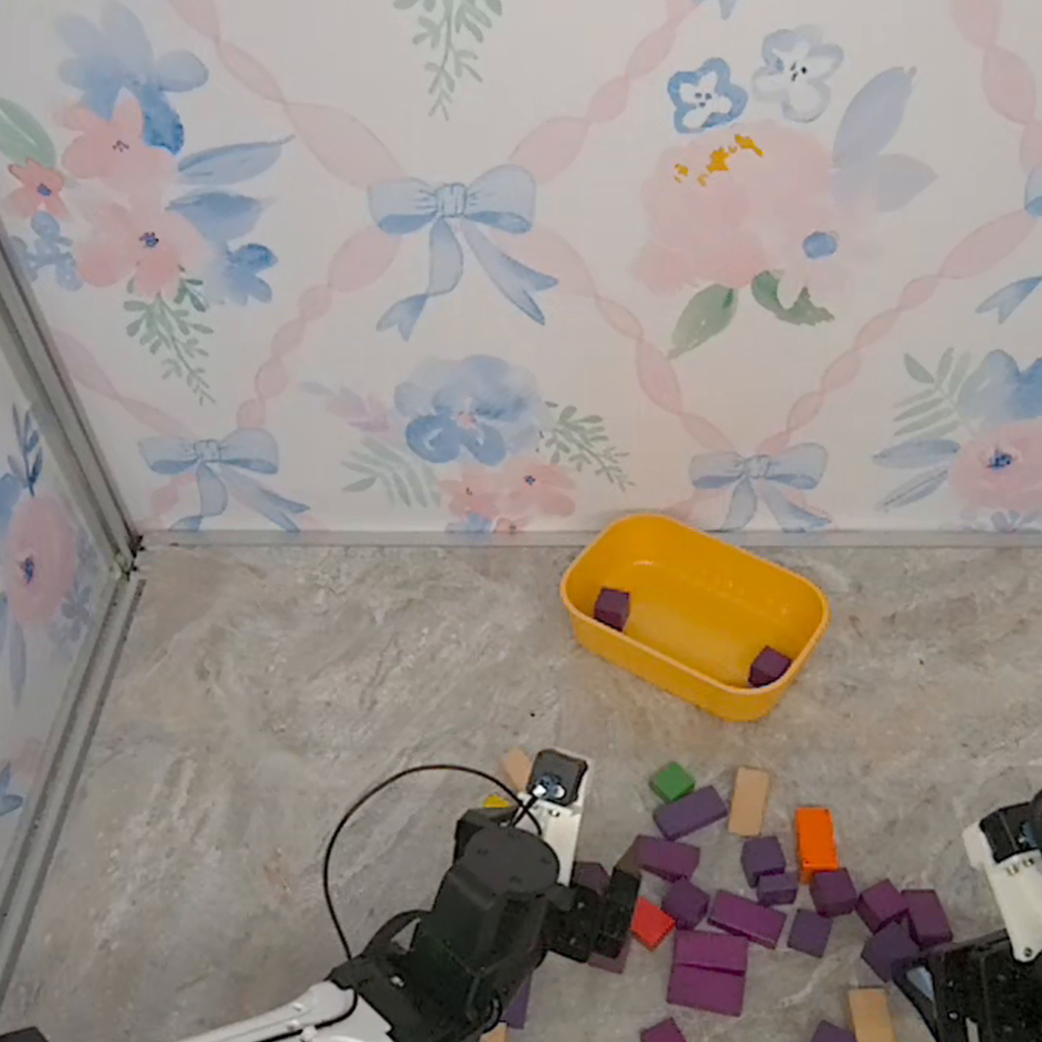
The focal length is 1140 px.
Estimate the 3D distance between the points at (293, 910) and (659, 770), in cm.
34.3
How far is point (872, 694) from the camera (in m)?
1.110
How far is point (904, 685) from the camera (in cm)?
111.5
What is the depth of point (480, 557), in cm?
122.4
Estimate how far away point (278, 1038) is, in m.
0.558
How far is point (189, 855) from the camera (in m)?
0.998
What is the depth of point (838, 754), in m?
1.065
